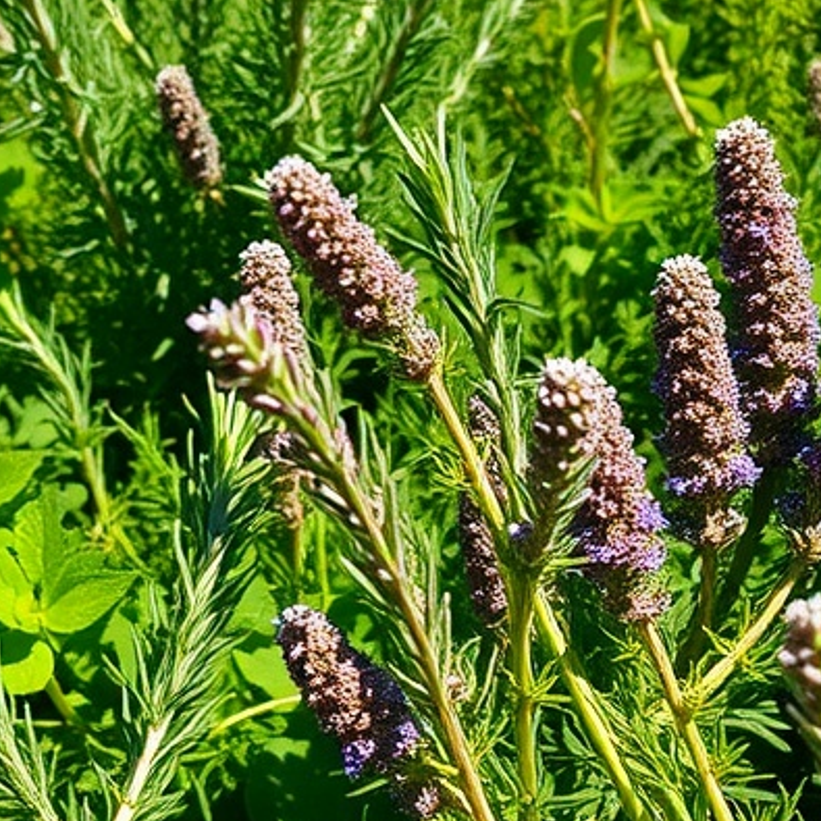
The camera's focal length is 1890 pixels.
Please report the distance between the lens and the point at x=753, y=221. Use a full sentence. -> As far as I can tell, the point at x=753, y=221 is 37.3 centimeters from the camera.
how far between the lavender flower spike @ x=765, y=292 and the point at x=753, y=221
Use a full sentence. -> From the lavender flower spike @ x=765, y=292 to the point at x=753, y=221 it is 1.4 centimeters.
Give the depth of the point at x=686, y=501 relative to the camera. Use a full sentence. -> The point at x=686, y=501 has a depth from the camera of 37.2 centimeters.
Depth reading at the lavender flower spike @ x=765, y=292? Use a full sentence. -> From the lens, the lavender flower spike @ x=765, y=292 is about 37.6 centimeters away.
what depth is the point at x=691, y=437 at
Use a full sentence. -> Relative to the camera, the point at x=691, y=437 sits at a depth of 36.5 centimeters.
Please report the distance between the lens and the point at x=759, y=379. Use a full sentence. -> The point at x=759, y=379 appears at a camera distance of 38.5 centimeters.
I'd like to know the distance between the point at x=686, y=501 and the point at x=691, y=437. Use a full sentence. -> The straight-line distance between the point at x=686, y=501 and the point at x=691, y=437 is 1.4 centimeters.
